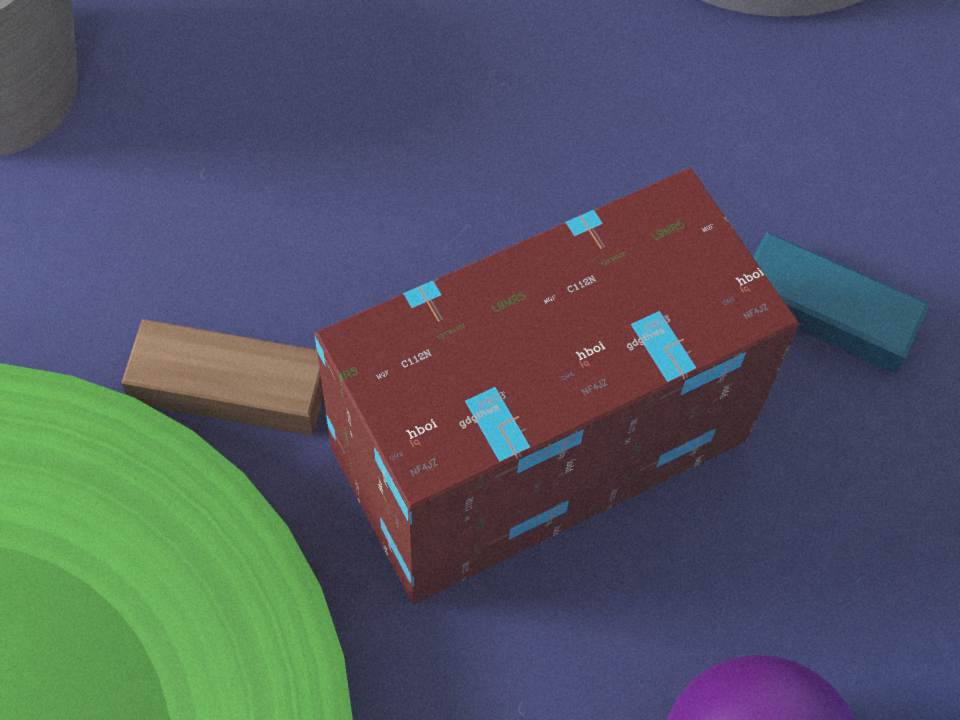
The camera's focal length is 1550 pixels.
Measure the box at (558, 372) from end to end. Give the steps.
Real size ~ 14.4 cm
Edges: (346, 477), (763, 272)
Apparent size = sqrt((763 - 346)**2 + (477 - 272)**2) = 465 px
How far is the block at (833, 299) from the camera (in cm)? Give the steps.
Real size ~ 2.5 cm
Edges: (816, 337), (847, 268)
Apparent size = sqrt((847 - 816)**2 + (337 - 268)**2) = 76 px
Depth = focal length * real size / apparent size = 1550 * 2.5 / 76 = 51.0 cm
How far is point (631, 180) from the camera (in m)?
0.558
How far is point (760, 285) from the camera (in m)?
0.444
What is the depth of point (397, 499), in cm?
42.2
